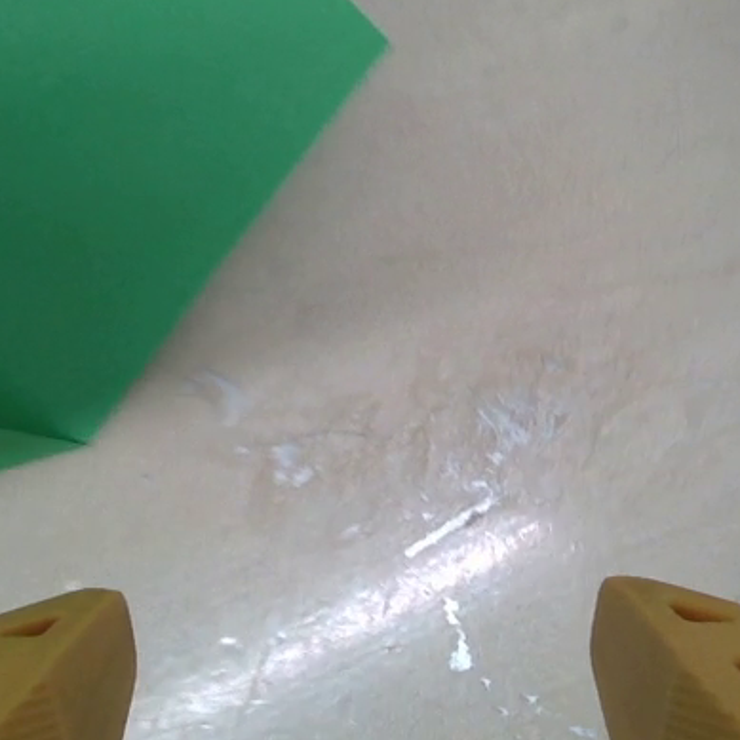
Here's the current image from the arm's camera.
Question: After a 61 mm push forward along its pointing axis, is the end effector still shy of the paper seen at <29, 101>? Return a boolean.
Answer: True

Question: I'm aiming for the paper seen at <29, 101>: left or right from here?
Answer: Easy: left.

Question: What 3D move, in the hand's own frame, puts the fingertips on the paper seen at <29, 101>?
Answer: It's 64 mm left, 51 mm up and 81 mm forward.

